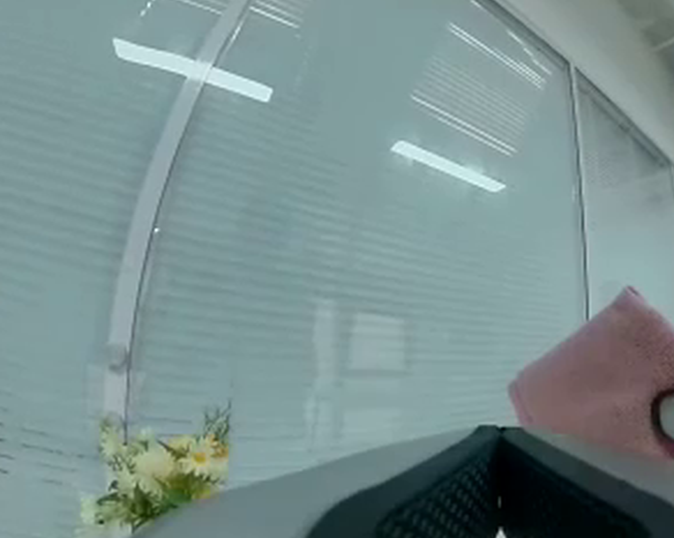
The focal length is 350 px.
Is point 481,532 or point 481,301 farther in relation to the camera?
point 481,301

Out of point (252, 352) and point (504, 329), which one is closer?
point (252, 352)

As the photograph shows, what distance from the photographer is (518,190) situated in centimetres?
85.0

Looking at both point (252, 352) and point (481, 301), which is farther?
point (481, 301)

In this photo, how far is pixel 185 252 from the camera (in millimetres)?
578

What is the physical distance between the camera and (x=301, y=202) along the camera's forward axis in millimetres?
651

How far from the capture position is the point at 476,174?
2.647 ft

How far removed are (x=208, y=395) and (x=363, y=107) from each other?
610mm

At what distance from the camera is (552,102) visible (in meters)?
0.993

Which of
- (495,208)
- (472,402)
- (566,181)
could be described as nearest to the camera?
(472,402)

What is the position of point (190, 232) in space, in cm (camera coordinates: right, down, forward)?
(-23.4, -5.6, 58.5)

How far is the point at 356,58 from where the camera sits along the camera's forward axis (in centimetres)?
73.8

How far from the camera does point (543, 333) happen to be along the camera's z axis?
80.0cm

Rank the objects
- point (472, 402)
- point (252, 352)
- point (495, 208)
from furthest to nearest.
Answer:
point (495, 208) → point (472, 402) → point (252, 352)

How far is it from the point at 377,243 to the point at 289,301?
199mm

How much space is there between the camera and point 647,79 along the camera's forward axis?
1439 mm

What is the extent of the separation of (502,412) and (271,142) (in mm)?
752

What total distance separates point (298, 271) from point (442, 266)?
11.82 inches

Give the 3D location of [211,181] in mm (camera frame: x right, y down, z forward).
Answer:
(-213, -141, 607)

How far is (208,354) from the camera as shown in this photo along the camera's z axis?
56.5 cm

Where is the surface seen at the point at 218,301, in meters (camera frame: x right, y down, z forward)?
(-0.188, 0.050, 0.582)

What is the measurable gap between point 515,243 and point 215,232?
683 millimetres

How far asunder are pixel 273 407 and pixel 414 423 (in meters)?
0.268
